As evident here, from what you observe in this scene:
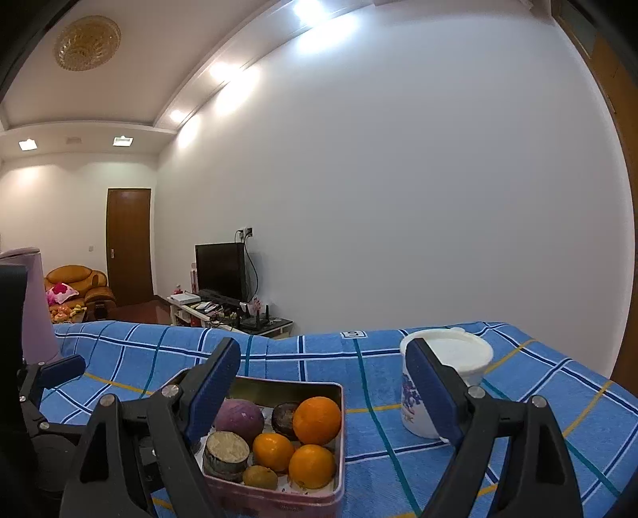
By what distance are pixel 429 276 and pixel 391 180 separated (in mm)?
523

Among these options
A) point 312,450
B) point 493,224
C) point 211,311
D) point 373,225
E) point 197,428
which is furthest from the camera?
point 211,311

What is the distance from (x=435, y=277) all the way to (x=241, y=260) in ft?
4.343

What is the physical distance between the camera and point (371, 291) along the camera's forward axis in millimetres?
1300

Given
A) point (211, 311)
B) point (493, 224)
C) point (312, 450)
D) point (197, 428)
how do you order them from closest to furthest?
point (197, 428)
point (312, 450)
point (493, 224)
point (211, 311)

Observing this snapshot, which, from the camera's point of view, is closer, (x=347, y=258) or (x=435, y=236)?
(x=435, y=236)

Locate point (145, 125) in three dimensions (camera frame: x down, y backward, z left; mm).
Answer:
(-2353, -2550, 2778)

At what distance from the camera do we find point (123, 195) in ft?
10.294

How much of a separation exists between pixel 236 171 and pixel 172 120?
2145mm

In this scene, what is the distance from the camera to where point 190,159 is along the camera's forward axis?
2552 millimetres

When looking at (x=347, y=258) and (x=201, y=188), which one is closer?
(x=347, y=258)

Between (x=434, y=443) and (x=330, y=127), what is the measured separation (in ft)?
5.206

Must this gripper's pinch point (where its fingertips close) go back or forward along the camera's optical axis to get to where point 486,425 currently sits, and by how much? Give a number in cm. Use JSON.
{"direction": "back", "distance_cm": 7.4}

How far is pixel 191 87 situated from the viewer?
1.962 meters

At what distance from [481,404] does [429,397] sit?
0.025 metres

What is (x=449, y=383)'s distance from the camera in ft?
0.259

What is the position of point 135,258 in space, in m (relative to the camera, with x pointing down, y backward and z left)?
(-0.292, -3.457, 3.357)

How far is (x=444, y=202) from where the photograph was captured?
1015 millimetres

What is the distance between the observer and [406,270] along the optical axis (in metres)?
1.172

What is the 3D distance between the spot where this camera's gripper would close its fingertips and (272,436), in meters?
0.128

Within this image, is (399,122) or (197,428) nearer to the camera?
(197,428)

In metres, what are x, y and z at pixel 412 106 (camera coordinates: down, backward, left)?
(-0.895, -1.012, -0.482)

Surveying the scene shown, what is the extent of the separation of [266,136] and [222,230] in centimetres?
94.7

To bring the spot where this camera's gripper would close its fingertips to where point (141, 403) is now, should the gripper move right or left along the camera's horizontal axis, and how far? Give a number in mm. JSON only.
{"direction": "left", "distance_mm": 66}

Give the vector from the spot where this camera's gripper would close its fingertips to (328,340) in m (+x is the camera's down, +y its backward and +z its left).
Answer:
(0.058, -0.217, -0.008)

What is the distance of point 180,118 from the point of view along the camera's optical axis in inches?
102.81

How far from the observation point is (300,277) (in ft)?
5.223
